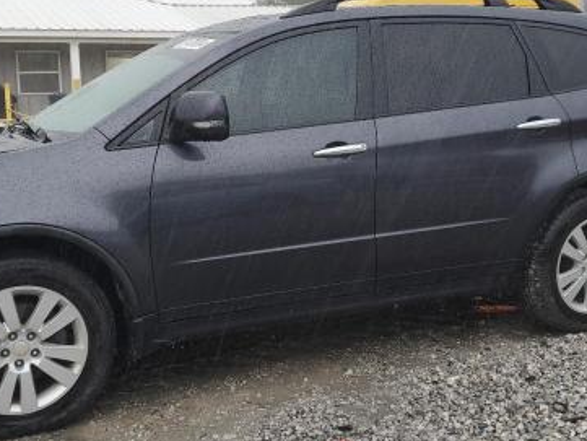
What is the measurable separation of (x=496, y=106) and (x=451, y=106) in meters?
0.27

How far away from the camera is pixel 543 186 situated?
407cm

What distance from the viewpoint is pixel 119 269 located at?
10.7 feet

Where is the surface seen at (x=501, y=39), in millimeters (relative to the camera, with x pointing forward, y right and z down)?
(4161, 1111, -966)

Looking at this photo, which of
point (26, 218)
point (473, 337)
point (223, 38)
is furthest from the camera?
point (473, 337)

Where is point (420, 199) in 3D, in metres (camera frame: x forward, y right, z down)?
(3.81, 0.62, -0.10)

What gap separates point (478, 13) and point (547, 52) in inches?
17.4

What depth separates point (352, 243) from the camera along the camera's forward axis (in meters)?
3.68

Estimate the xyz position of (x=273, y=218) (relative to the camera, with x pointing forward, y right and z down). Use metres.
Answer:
(3.50, -0.09, -0.01)

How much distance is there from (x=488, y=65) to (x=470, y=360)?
5.00 feet

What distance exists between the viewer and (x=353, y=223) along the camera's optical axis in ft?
12.1

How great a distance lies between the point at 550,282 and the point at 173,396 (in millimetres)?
2059

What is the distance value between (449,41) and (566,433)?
200cm

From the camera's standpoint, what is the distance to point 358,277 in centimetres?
374

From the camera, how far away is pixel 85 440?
10.4ft

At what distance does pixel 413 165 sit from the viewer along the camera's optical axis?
3780 mm

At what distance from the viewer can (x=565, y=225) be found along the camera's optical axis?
4.14 metres

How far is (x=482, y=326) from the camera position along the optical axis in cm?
454

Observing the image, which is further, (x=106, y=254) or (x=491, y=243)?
(x=491, y=243)

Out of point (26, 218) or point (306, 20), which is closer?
point (26, 218)

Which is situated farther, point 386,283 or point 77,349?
point 386,283

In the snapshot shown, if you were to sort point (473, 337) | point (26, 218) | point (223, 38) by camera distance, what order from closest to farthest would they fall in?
point (26, 218)
point (223, 38)
point (473, 337)

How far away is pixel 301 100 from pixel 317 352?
4.45 ft
